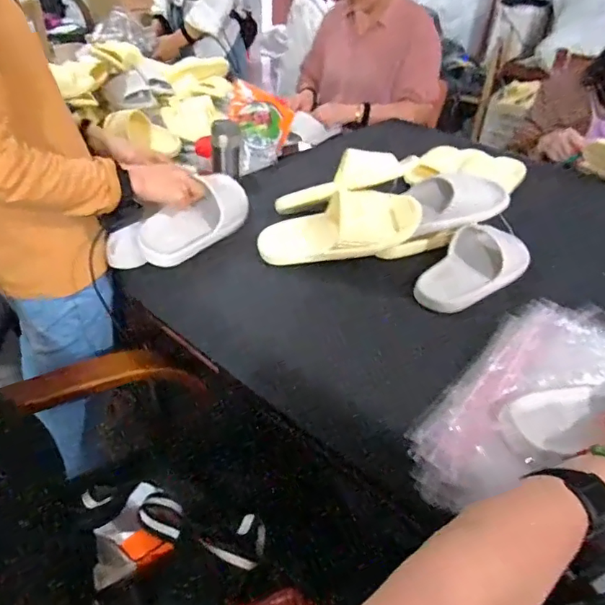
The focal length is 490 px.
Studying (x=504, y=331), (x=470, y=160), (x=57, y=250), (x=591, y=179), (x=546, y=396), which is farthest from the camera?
(x=591, y=179)

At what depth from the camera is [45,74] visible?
0.687m

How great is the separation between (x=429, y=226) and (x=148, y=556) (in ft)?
2.257

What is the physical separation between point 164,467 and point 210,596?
19.9 centimetres

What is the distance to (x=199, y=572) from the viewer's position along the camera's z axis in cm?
69.1

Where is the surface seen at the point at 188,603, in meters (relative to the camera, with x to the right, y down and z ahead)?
(-0.161, 0.424, 0.669)

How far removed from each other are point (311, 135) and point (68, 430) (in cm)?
109.1

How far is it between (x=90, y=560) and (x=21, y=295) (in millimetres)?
429

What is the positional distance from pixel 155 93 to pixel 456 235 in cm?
105.6

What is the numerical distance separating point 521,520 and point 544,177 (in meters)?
1.109

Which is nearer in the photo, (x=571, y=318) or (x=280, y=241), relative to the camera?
(x=571, y=318)

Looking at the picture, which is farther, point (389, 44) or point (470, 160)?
point (389, 44)

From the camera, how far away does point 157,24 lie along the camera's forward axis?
1932mm

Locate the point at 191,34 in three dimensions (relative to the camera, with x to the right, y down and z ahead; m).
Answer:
(-0.415, -0.987, 1.809)

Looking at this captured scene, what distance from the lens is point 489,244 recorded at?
2.795 feet

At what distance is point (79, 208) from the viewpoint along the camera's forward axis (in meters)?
0.678

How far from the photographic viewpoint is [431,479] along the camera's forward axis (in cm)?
51.9

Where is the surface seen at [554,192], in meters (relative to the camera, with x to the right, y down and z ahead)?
(0.633, -0.276, 1.291)

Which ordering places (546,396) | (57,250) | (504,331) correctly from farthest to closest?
(57,250) > (504,331) > (546,396)

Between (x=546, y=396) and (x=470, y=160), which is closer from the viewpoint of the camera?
(x=546, y=396)

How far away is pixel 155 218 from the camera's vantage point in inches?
32.47

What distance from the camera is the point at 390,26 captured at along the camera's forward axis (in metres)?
1.510

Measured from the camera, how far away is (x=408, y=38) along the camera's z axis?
1.509m
